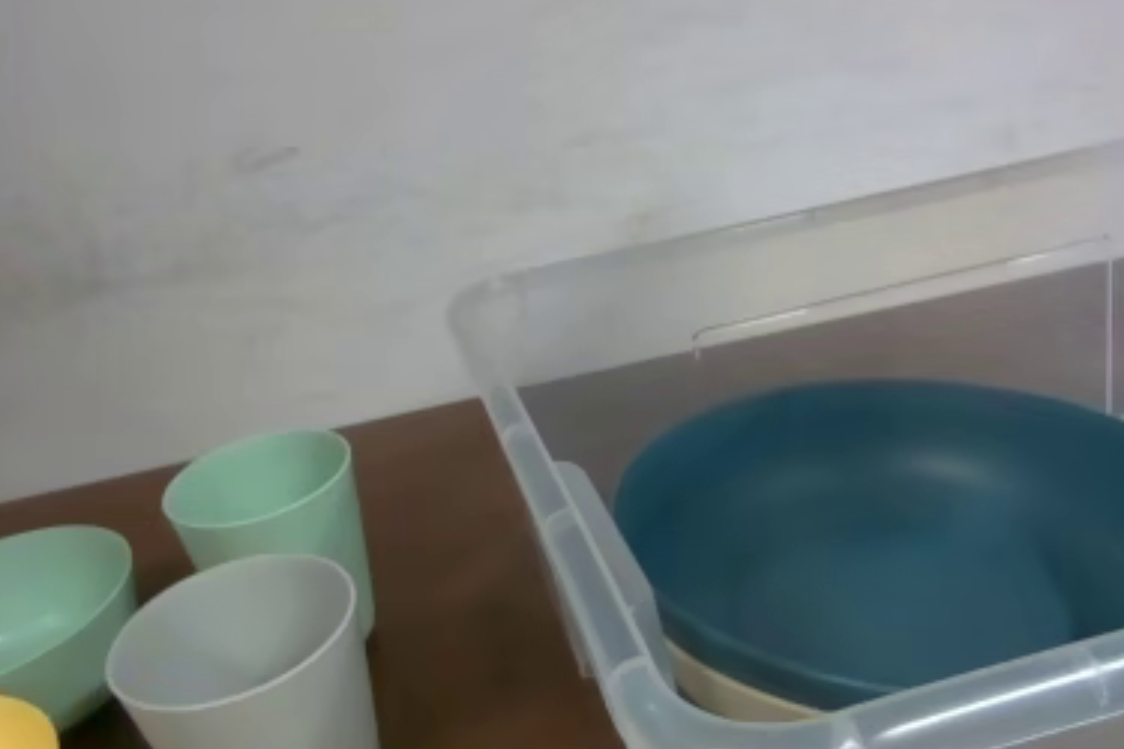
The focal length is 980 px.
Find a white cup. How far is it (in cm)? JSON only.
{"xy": [238, 657], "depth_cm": 33.2}
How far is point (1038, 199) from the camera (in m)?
0.402
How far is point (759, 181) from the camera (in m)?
0.604
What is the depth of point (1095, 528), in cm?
35.2
